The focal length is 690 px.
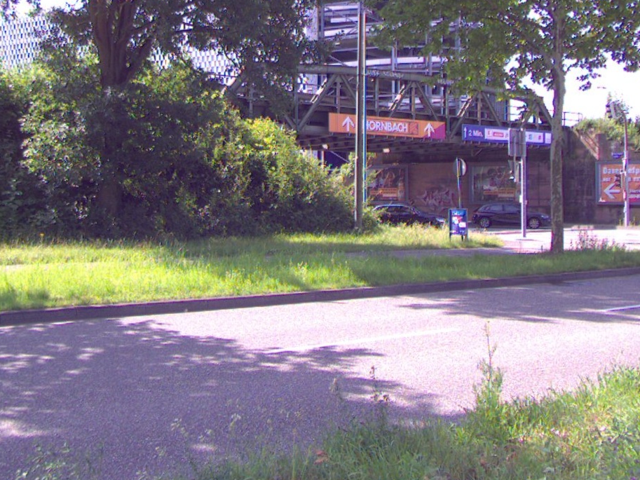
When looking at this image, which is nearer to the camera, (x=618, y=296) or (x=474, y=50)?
(x=618, y=296)

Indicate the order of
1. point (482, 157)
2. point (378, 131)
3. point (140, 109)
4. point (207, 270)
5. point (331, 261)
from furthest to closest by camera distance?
point (482, 157)
point (378, 131)
point (140, 109)
point (331, 261)
point (207, 270)

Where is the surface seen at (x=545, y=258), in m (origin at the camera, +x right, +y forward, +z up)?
(4.99, 16.51, -0.36)

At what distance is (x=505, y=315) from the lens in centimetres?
955

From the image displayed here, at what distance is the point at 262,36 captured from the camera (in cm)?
2012

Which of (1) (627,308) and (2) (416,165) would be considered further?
(2) (416,165)

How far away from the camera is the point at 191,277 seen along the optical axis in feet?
35.4

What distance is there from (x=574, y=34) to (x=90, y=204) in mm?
14903

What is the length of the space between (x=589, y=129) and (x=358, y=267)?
42497mm

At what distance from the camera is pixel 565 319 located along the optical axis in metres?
9.41

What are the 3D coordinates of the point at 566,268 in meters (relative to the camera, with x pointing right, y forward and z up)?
(5.18, 15.73, -0.56)

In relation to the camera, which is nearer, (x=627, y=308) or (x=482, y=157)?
(x=627, y=308)

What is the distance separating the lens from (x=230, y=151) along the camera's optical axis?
26772mm

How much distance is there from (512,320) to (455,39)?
13.1 m

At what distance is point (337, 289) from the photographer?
11748 mm

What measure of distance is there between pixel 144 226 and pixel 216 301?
1294 centimetres

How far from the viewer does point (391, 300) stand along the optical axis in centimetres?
1097

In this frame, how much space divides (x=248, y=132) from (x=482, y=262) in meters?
15.1

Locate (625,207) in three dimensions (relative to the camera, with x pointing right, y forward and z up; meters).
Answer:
(20.39, 49.99, 2.24)

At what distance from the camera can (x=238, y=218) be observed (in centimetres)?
2430

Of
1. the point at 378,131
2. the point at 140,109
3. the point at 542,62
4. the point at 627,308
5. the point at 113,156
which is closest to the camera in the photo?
the point at 627,308

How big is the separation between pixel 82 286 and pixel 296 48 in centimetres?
1341

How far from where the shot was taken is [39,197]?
21.5 metres
